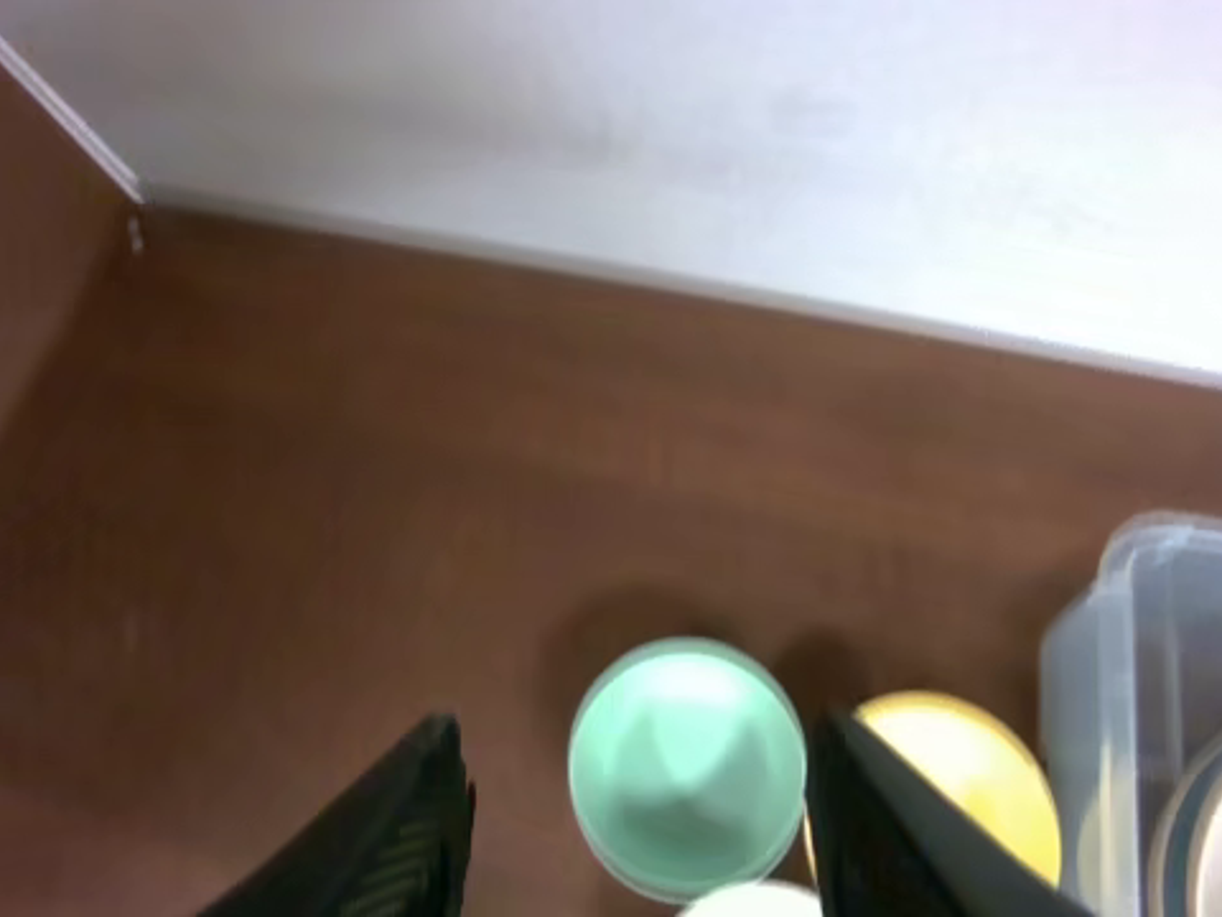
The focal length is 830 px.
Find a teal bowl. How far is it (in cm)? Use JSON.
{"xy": [686, 737], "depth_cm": 46.9}
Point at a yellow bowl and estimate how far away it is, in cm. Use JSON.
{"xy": [940, 729], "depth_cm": 42.7}
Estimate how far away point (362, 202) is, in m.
0.592
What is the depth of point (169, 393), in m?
0.591
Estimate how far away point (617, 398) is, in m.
0.557
